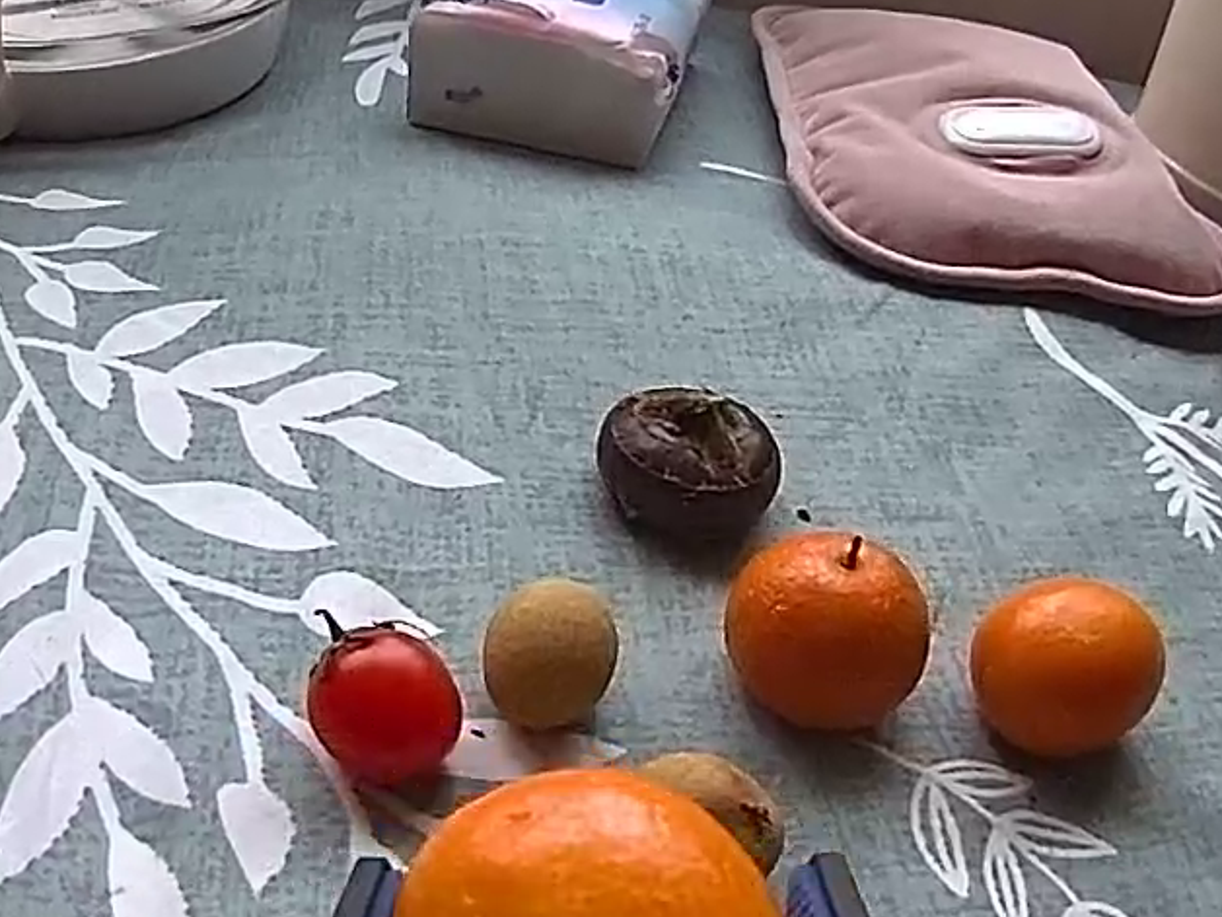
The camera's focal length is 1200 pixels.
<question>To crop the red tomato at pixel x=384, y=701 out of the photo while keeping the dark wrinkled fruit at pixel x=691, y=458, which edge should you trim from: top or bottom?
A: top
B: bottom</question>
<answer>B: bottom</answer>
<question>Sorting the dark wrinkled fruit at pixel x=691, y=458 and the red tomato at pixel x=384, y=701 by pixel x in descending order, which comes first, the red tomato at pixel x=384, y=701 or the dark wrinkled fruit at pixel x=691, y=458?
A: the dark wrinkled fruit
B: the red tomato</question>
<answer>A: the dark wrinkled fruit</answer>
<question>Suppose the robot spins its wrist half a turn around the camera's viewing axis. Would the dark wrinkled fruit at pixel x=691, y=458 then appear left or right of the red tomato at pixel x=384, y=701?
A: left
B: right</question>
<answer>A: left</answer>
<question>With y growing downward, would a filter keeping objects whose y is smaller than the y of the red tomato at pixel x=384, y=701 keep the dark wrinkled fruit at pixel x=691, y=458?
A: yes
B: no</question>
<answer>A: yes</answer>
